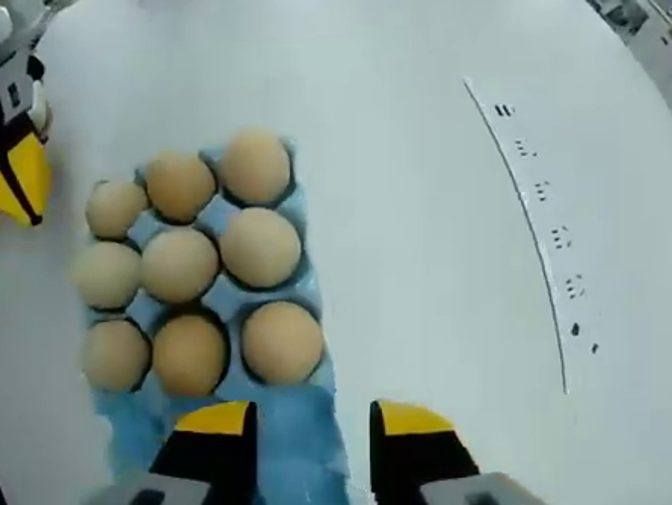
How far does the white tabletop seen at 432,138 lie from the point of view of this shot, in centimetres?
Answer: About 23.3 centimetres.
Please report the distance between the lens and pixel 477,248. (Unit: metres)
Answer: About 0.211 metres.
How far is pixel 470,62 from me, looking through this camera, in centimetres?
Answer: About 26.7 centimetres.
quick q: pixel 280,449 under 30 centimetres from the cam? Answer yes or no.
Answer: Yes.
